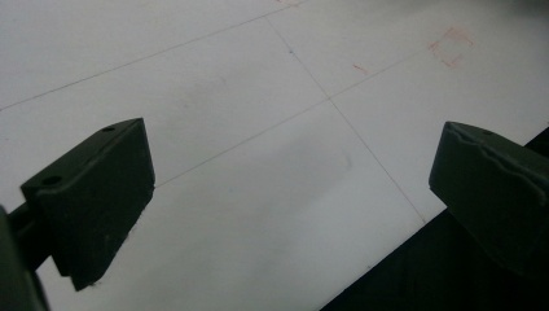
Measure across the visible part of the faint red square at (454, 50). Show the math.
Real size: about 2.7 cm
Endpoints: (442, 36), (462, 59)
Size in pixels = sqrt((462 - 442)^2 + (59 - 36)^2) = 30 px
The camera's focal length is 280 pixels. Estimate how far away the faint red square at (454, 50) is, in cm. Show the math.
Distance from the camera = focal length * real size / size in pixels = 280 * 2.7 / 30 = 25.2 cm
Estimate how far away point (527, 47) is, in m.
0.27
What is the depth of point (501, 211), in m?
0.07
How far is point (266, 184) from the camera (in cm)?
17.9
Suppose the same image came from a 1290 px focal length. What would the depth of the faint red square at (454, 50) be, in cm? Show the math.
Distance from the camera = focal length * real size / size in pixels = 1290 * 2.7 / 30 = 116.1 cm
